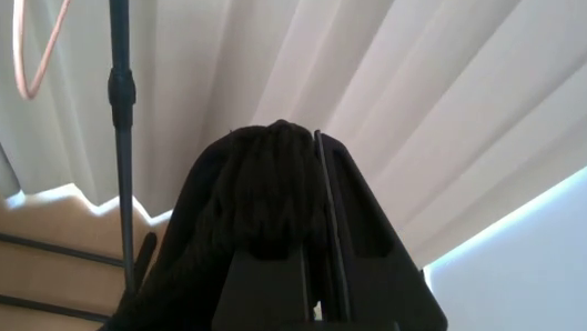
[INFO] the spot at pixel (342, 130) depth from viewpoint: 86.8 centimeters.
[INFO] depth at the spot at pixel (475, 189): 103.8 centimeters.
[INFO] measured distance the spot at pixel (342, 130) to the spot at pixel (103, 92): 58.1 centimeters.
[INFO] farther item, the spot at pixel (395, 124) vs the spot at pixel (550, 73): The spot at pixel (395, 124).
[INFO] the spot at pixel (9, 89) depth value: 80.7 centimeters.
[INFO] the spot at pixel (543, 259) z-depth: 95.7 centimeters.
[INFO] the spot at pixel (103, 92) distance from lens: 83.9 centimeters.
